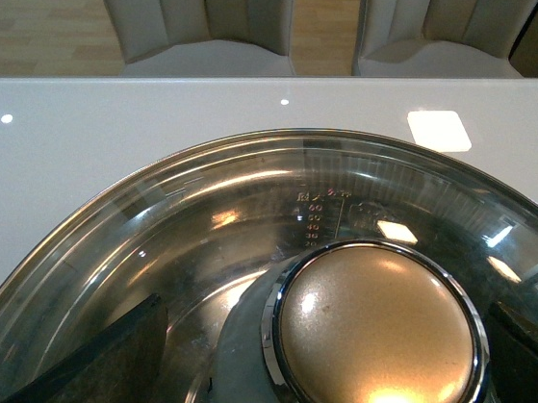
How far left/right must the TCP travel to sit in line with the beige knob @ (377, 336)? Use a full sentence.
In the left-right direction, the beige knob @ (377, 336) is displaced from the claw by 0.8 cm to the right.
